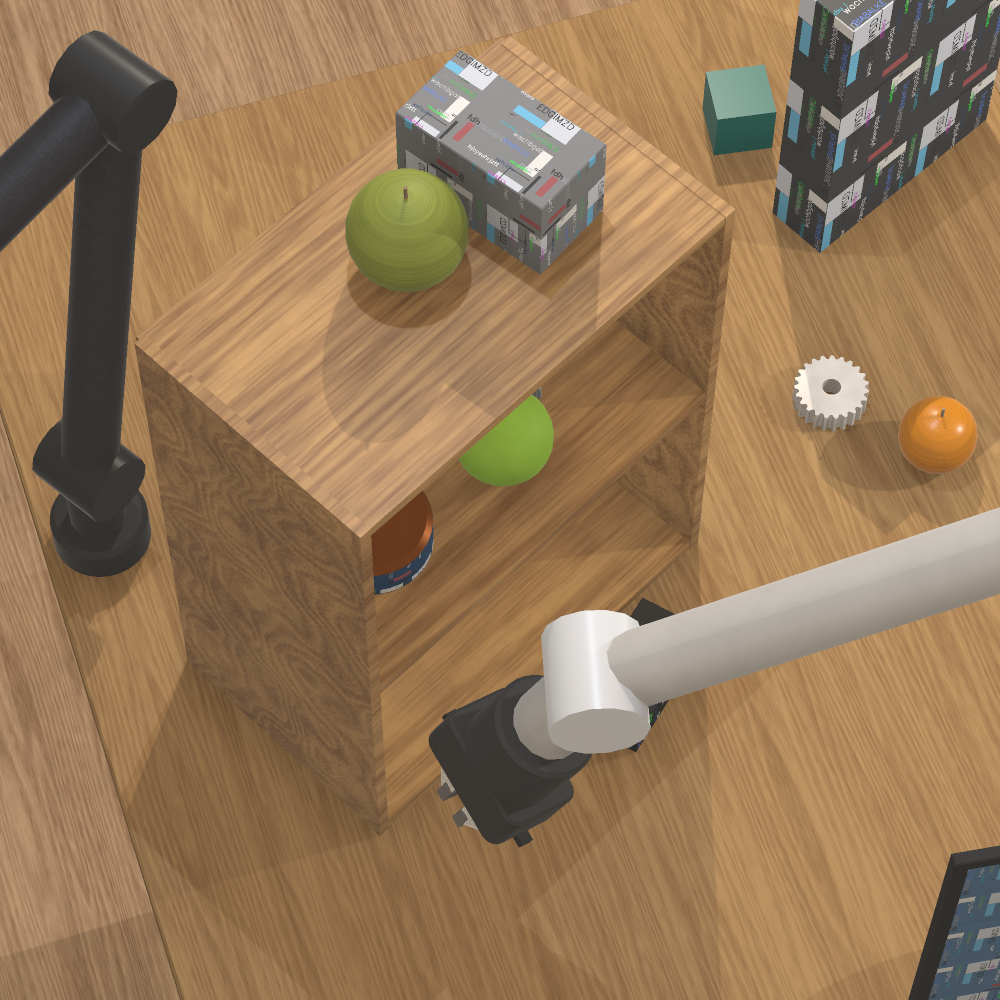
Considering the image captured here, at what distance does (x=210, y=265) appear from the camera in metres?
2.64

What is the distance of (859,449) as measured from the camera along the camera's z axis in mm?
2556

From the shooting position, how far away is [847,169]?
2571 mm

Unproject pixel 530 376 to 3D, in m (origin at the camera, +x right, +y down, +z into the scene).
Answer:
(0.019, -0.077, 2.075)

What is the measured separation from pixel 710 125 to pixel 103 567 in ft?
2.05

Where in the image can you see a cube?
[739,109]

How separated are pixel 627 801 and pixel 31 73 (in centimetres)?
159.2

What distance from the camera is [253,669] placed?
2.35 m

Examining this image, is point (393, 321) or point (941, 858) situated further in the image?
point (941, 858)

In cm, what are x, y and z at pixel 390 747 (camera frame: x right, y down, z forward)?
(-8.0, 18.0, 241.7)

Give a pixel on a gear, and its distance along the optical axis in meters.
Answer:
(827, 404), 2.554 meters

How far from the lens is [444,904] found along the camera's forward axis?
2364 millimetres

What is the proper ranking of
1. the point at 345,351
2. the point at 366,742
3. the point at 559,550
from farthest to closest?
the point at 559,550, the point at 366,742, the point at 345,351

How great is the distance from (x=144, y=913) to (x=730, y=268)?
3.142 ft

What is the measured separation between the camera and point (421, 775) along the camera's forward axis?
240.5 centimetres

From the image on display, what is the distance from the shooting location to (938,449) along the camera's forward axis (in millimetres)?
2503

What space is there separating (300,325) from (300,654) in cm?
26.7

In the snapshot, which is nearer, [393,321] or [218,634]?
[393,321]

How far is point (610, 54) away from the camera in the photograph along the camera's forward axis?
9.015ft
